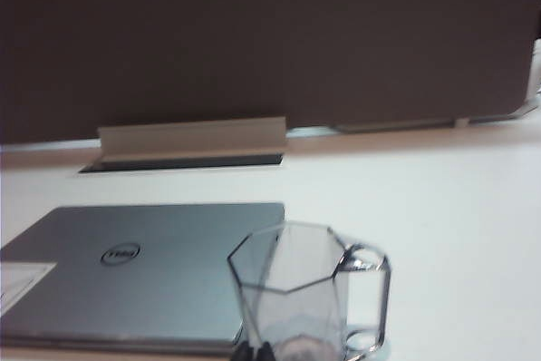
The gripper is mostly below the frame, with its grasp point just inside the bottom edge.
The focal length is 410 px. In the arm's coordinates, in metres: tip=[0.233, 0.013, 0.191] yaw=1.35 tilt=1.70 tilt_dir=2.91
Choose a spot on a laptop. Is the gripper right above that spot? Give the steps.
Laptop: pixel (155, 264)
Where the gripper would land: below the image
Offset right in the image ≈ -0.155 m
Offset up in the image ≈ 0.284 m
Image right, in the arm's axes = (cos(yaw), sin(yaw)) = (cos(1.35), sin(1.35)) = (0.219, 0.976)
Image up, in the arm's axes = (-sin(yaw), cos(yaw)) = (-0.976, 0.219)
Move = offset right · image right + offset up · image up = -0.155 · (0.219, 0.976) + 0.284 · (-0.976, 0.219) = (-0.311, -0.089) m
Target = tip + move = (0.233, 0.013) + (-0.311, -0.089) = (-0.078, -0.076) m
Distance to move = √((-0.311)² + (-0.089)²) = 0.323 m
Lined up (within 0.02 m)? 0.323 ≥ 0.02, so no
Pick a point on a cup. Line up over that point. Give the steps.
Cup: pixel (294, 299)
Where the gripper would land: below the image
Offset right in the image ≈ -0.001 m
Offset up in the image ≈ 0.129 m
Image right, in the arm's axes = (cos(yaw), sin(yaw)) = (cos(1.35), sin(1.35)) = (0.219, 0.976)
Image up, in the arm's axes = (-sin(yaw), cos(yaw)) = (-0.976, 0.219)
Move = offset right · image right + offset up · image up = -0.001 · (0.219, 0.976) + 0.129 · (-0.976, 0.219) = (-0.126, 0.027) m
Target = tip + move = (0.233, 0.013) + (-0.126, 0.027) = (0.107, 0.040) m
Distance to move = √((-0.126)² + 0.027²) = 0.129 m
Lined up to begin with (within 0.02 m)? 0.129 ≥ 0.02, so no
